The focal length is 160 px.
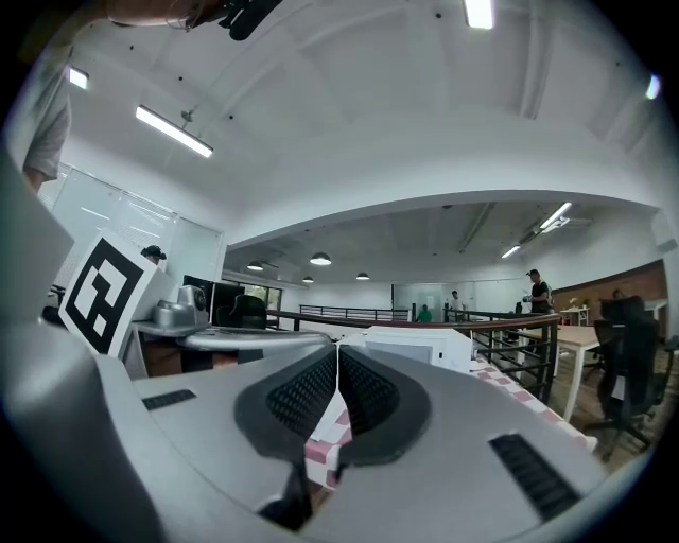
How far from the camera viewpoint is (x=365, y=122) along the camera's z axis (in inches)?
74.44

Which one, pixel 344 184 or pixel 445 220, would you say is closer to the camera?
pixel 344 184

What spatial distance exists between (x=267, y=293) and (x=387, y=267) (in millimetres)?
4681

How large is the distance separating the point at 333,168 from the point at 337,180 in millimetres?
292

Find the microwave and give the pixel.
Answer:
[408, 345]

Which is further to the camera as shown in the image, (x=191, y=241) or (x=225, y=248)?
(x=225, y=248)

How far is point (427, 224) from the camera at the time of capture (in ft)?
13.340

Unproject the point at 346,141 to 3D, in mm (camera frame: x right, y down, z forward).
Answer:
(88, -1935, 2017)

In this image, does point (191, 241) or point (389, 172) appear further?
point (191, 241)

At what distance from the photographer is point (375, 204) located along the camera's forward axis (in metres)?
1.586

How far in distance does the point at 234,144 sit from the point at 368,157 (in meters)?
2.513

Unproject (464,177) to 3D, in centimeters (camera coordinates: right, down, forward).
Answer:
(120.2, -90.9, 120.1)

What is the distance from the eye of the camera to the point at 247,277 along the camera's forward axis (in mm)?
5625

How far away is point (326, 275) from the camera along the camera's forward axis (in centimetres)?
630.3

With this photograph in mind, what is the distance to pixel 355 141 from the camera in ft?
6.366

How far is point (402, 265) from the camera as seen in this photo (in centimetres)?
564.0

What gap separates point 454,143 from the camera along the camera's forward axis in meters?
1.297

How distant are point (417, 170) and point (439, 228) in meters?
3.424
